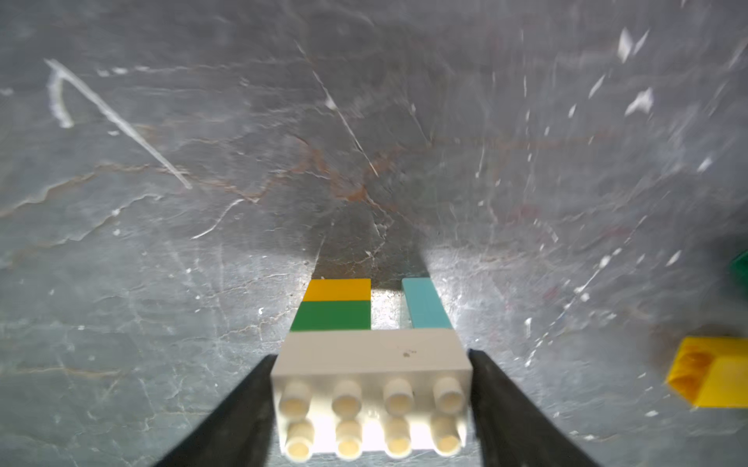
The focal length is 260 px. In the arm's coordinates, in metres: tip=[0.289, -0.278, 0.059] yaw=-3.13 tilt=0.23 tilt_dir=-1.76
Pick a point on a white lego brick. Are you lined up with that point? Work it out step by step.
White lego brick: at (411, 365)
Where the gripper would land: (373, 371)
Offset right in the picture: about 0.011 m
Offset up in the picture: about 0.012 m
Picture right, in the arm's axes = (cos(yaw), sin(yaw)) = (cos(-3.13), sin(-3.13)) = (-1.000, -0.012)
Picture up, in the arm's axes = (-sin(yaw), cos(yaw)) = (0.012, -1.000)
Move = offset right * picture right + offset up * picture up = 0.011 * (-1.000, -0.012) + 0.012 * (0.012, -1.000) = (-0.011, -0.012) m
Target = tip + move = (0.289, -0.278) + (-0.011, -0.012) = (0.278, -0.290) m
Distance to move = sqrt((-0.011)^2 + (-0.012)^2) = 0.016 m
Lined up (within 0.02 m)? 0.016 < 0.02, so yes
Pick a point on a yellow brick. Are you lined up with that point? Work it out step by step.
Yellow brick: at (325, 289)
Where the gripper would land: (373, 371)
Offset right in the picture: about -0.022 m
Offset up in the picture: about 0.012 m
Picture right, in the arm's axes = (cos(yaw), sin(yaw)) = (cos(-3.13), sin(-3.13)) = (-1.000, -0.012)
Picture up, in the arm's axes = (-sin(yaw), cos(yaw)) = (0.012, -1.000)
Move = offset right * picture right + offset up * picture up = -0.022 * (-1.000, -0.012) + 0.012 * (0.012, -1.000) = (0.022, -0.012) m
Target = tip + move = (0.289, -0.278) + (0.022, -0.012) = (0.311, -0.290) m
Distance to move = sqrt(0.022^2 + (-0.012)^2) = 0.025 m
Lined up (within 0.02 m)? 0.025 >= 0.02, so no
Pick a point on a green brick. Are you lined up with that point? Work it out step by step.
Green brick: at (318, 315)
Where the gripper would land: (373, 371)
Offset right in the picture: about -0.023 m
Offset up in the picture: about 0.010 m
Picture right, in the arm's axes = (cos(yaw), sin(yaw)) = (cos(-3.13), sin(-3.13)) = (-1.000, -0.012)
Picture up, in the arm's axes = (-sin(yaw), cos(yaw)) = (0.012, -1.000)
Move = offset right * picture right + offset up * picture up = -0.023 * (-1.000, -0.012) + 0.010 * (0.012, -1.000) = (0.023, -0.010) m
Target = tip + move = (0.289, -0.278) + (0.023, -0.010) = (0.312, -0.288) m
Distance to move = sqrt(0.023^2 + (-0.010)^2) = 0.025 m
Lined up (within 0.02 m)? 0.025 >= 0.02, so no
